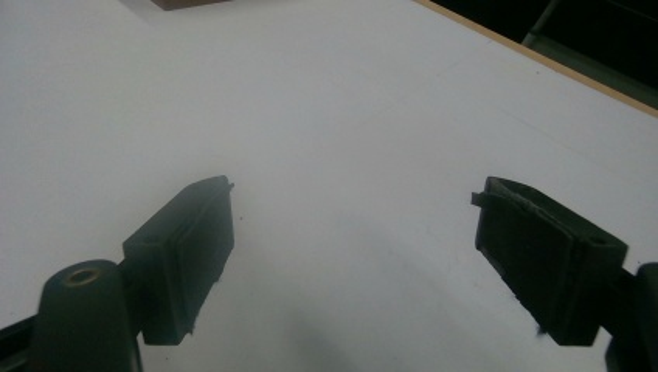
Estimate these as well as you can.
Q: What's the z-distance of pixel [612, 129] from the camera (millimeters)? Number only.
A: 314
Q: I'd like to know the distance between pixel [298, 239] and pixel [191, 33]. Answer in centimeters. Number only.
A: 20.3
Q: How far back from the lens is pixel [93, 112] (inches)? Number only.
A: 7.4
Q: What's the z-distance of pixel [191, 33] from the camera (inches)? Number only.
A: 10.5
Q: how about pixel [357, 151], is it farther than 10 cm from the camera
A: Yes.
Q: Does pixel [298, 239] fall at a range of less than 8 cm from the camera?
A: No.
